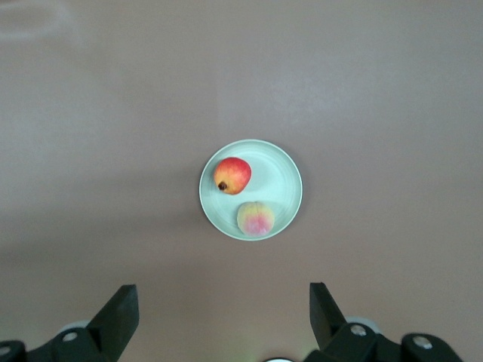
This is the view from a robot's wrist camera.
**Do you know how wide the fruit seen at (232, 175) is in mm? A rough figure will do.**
roughly 69 millimeters

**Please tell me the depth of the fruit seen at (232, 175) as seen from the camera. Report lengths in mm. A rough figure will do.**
roughly 571 millimeters

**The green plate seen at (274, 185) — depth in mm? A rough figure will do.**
roughly 652 millimeters

